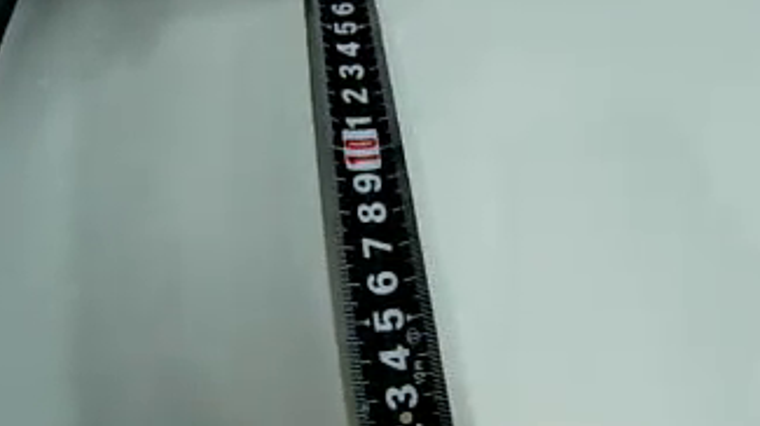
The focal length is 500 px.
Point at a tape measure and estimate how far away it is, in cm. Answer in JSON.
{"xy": [394, 359], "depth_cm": 11.5}
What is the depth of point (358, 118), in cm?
13.7
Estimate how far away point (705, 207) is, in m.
0.145
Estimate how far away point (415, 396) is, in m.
0.112
